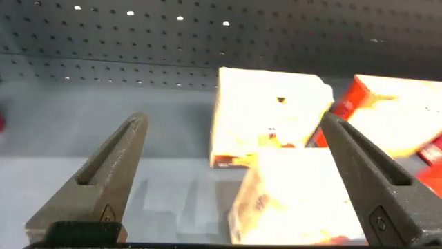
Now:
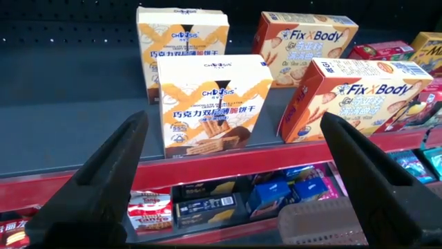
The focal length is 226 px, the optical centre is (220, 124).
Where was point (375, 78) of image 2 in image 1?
out of view
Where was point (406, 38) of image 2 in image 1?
out of view
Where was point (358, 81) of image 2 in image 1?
out of view
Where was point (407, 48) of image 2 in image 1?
out of view
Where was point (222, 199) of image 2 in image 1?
out of view
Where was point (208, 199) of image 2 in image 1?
out of view
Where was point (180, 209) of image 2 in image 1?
out of view
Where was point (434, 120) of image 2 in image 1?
out of view
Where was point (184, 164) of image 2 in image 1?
out of view
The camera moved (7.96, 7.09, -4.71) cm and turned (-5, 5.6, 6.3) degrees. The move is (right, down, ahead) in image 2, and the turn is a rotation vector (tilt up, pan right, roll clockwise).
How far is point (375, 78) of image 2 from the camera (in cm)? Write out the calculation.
Same point in image 1: out of view, so can't triangulate
Depth ≈ 28.4 cm
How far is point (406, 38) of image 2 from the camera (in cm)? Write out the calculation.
Same point in image 1: out of view, so can't triangulate
Depth ≈ 65.5 cm
